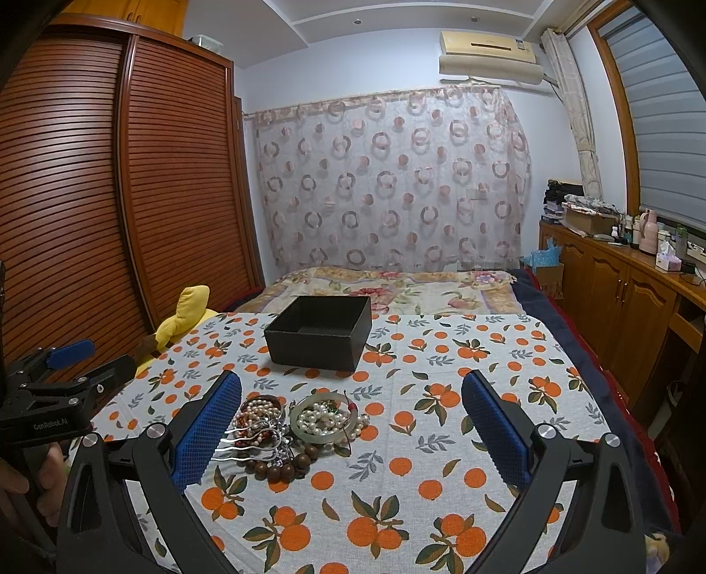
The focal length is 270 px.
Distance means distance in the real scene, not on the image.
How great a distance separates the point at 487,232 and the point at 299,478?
2.219 metres

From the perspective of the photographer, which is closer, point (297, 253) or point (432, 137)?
point (432, 137)

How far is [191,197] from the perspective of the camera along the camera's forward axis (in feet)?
3.210

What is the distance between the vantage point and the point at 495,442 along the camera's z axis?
0.072 meters

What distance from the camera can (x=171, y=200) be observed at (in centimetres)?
86.7

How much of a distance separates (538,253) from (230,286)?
1.953 metres

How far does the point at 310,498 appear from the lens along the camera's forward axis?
0.188 meters

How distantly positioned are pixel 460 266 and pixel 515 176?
0.912 metres

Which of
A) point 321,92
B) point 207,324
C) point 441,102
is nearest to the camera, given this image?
point 207,324

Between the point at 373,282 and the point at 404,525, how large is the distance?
1.343 metres

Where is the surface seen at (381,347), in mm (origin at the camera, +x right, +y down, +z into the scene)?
(44, 74, 402)

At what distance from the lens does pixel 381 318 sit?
1.583ft

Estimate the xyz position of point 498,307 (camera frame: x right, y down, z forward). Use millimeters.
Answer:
(630, 43, 1043)

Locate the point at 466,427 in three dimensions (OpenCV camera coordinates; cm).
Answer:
(11.9, 13.4, 24.1)

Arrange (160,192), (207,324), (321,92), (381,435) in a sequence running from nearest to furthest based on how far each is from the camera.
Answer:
(381,435) → (207,324) → (160,192) → (321,92)

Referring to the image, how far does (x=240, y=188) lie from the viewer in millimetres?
1326

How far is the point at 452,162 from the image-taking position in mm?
1845

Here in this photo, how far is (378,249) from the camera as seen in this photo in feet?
7.383

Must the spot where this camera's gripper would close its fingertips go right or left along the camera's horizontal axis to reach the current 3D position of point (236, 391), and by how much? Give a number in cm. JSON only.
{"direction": "left", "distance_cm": 4.9}

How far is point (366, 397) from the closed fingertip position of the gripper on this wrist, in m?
0.196

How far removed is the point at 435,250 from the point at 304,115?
5.305 feet

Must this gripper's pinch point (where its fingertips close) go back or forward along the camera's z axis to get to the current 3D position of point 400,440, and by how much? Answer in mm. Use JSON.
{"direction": "forward", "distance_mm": 112}

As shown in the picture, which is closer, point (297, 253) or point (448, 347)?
point (448, 347)

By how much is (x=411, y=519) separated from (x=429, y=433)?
0.098 metres

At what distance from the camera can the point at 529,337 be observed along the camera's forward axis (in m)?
0.363

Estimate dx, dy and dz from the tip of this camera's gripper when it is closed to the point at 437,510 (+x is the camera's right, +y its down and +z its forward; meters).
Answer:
(0.069, 0.137, 0.034)
